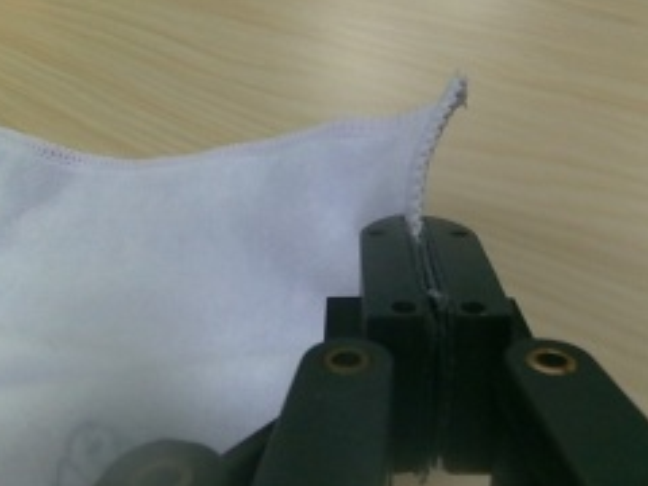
[request] Give me the range from the camera to pixel column 417, row 306.
[reply] roughly 0.081 m
[request] Give me the range from the camera to pixel column 322, row 265.
[reply] roughly 0.179 m
[request] Give me the range from the camera to pixel column 562, row 247.
[reply] roughly 0.208 m
[request] Give me the range from the camera to pixel column 471, row 6.
[reply] roughly 0.321 m
[request] Give me the range from the camera to pixel column 114, row 260.
[reply] roughly 0.210 m
[request] Give me the range from the camera to pixel column 503, row 244.
[reply] roughly 0.213 m
[request] what depth is pixel column 519, row 341 at
[reply] roughly 0.074 m
